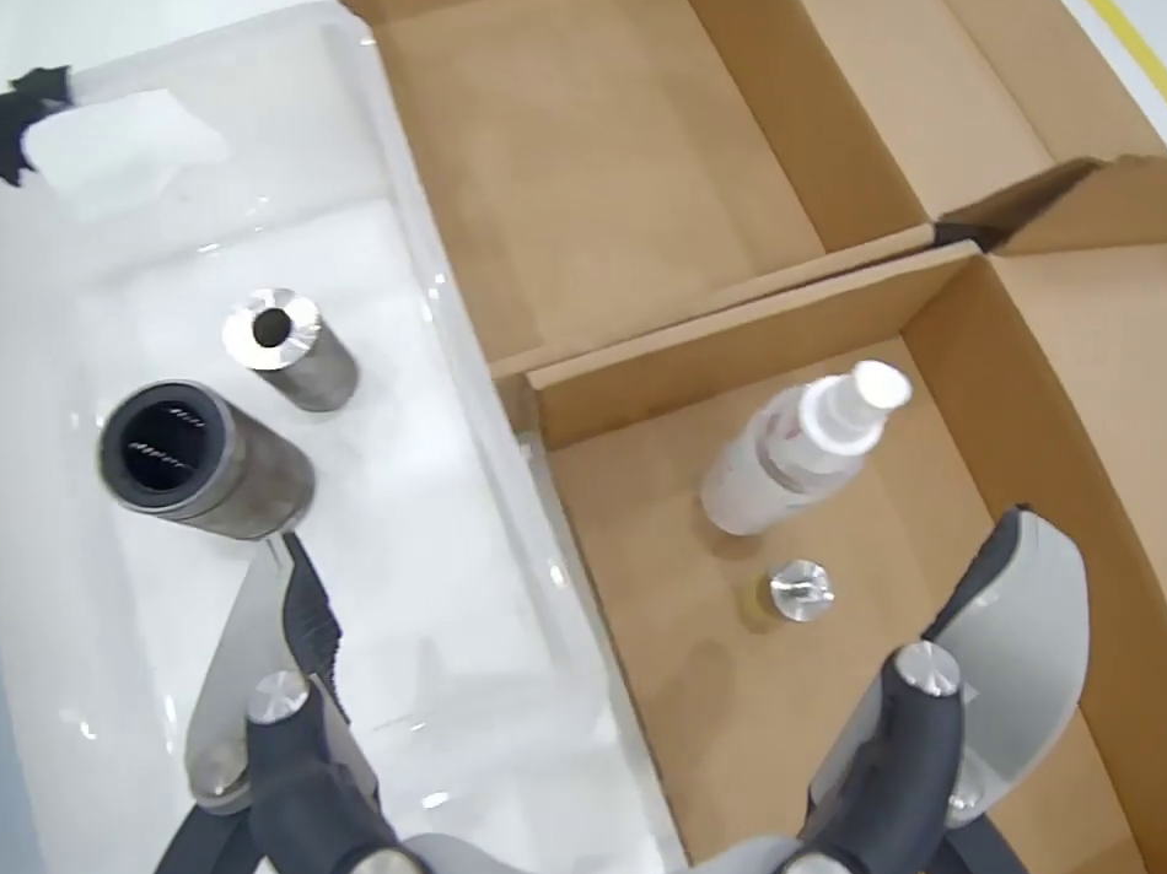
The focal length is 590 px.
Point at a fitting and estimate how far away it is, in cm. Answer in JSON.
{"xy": [800, 591], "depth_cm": 26.0}
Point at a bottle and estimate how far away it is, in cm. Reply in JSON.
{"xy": [795, 446], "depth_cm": 18.4}
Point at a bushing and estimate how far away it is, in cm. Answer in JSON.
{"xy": [289, 349], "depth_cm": 23.9}
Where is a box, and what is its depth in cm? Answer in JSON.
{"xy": [1090, 359], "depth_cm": 25.5}
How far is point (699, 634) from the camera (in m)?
0.272
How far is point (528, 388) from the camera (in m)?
0.230
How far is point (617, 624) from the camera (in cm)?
27.0
